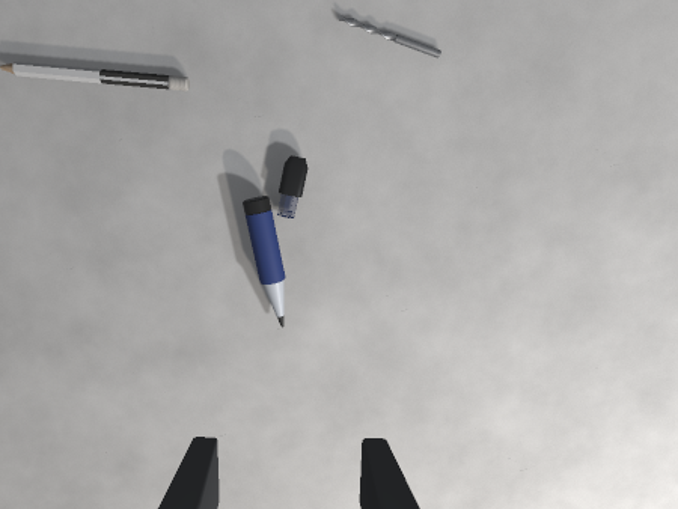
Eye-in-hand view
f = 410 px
Taking depth into account, what's the distance between the pencil near x=97, y=76 and the plug near x=291, y=185? (Unit: cm) Round it. Number only.
Answer:
14
At what distance from the camera does the plug near x=291, y=185 appear? (Unit: cm) Round it. Number only.
Answer:
27
What is the depth value of the pencil near x=97, y=76? (Unit: cm) Round it. Number only.
Answer:
24
The marker near x=265, y=250 — depth? (Unit: cm) Round it. Number only.
Answer:
27
What's the depth to the spot at x=525, y=491? (Unit: cm) Round it. Number only.
Answer:
37
Guess how far the spot at x=312, y=48 is from the lens. (Unit: cm) Round it. Number only.
Answer:
26
Which of the spot at x=351, y=6 and the spot at x=616, y=419 is at the front, depth-wise?
Answer:
spot at x=351, y=6
